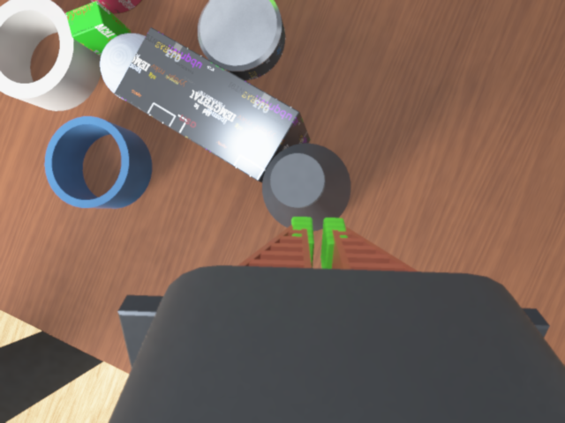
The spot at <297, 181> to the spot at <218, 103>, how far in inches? ~5 inches
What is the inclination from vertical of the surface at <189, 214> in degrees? ~90 degrees
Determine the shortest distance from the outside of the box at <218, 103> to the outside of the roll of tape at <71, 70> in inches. ~4 inches
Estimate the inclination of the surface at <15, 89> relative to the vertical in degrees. ~90 degrees
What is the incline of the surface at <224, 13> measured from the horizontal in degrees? ~0 degrees
